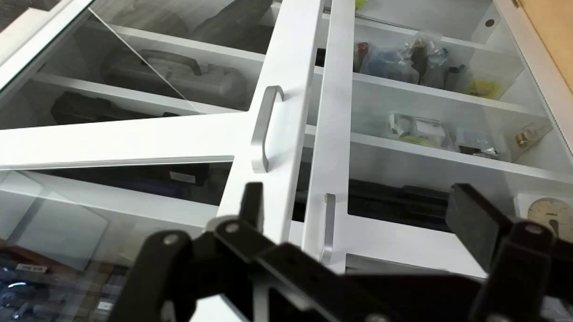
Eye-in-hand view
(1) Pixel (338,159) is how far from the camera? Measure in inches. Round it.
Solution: 24 inches
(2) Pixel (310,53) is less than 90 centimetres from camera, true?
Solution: Yep
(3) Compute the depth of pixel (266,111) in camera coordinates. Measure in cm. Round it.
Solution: 34 centimetres
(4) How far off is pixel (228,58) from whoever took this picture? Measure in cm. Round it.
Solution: 83 centimetres
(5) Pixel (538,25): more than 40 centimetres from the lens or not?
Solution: Yep
